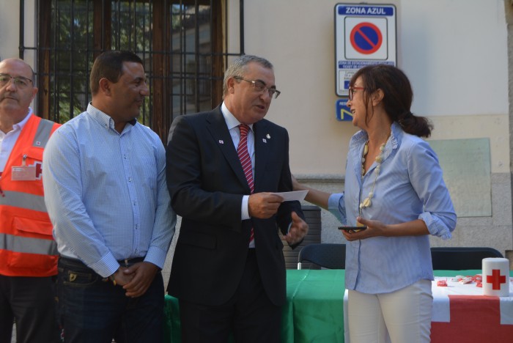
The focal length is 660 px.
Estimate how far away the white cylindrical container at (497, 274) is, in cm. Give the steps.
Opposite edges: (495, 257), (495, 296)
Real span ≈ 19.6 cm
Apparent span = 296 - 257 = 39 px
Distance from the camera = focal length × real span / apparent span = 660 × 19.6 / 39 = 331.7 cm
